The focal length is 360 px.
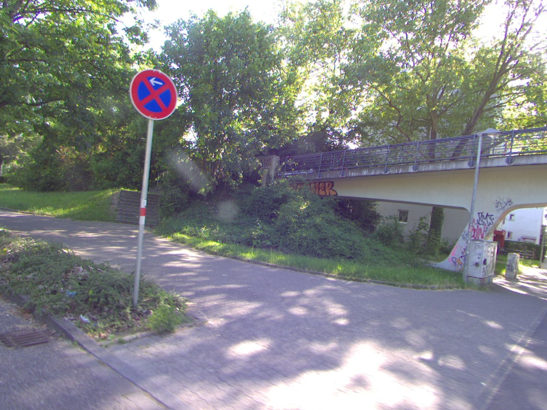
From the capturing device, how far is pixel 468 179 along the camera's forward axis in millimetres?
15444

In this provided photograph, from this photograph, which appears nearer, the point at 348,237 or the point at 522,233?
the point at 348,237

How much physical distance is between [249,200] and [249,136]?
2.82 m

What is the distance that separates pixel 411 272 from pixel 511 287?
4.38m

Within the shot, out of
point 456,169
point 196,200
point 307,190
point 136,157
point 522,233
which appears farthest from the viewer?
point 522,233

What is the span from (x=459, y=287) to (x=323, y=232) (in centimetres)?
450

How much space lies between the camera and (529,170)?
46.7ft

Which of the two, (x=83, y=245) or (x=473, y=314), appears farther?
(x=83, y=245)

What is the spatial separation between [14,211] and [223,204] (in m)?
8.95

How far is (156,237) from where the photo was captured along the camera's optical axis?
1286cm

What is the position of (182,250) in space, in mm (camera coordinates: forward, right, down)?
(10782, -2707, 1299)

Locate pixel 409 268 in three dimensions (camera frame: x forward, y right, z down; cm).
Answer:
(1256, 469, 213)

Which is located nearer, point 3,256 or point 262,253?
point 3,256

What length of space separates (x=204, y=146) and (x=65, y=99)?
526 cm

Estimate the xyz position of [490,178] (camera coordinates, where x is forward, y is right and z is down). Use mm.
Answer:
(14984, 8848, -1039)

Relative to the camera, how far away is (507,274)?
1608 cm

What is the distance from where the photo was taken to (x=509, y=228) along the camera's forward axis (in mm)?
57860

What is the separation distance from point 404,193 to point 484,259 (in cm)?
643

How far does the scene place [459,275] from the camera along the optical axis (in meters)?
12.6

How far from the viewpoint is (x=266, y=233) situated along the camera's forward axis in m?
13.2

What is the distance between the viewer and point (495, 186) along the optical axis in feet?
48.7

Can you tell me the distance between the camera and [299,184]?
20.4 metres

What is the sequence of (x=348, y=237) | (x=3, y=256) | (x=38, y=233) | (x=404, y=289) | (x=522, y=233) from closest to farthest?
(x=3, y=256)
(x=404, y=289)
(x=38, y=233)
(x=348, y=237)
(x=522, y=233)
